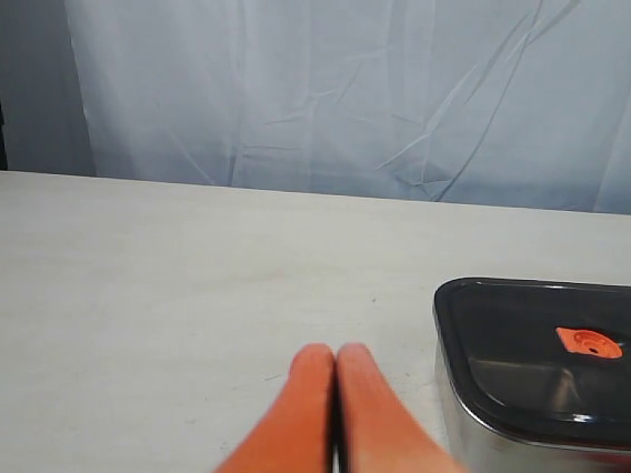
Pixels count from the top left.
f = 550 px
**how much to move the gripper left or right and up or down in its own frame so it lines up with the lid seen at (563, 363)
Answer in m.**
right: 0.135 meters, then down: 0.108 meters

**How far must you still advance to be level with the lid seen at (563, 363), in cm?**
around 17.6 centimeters

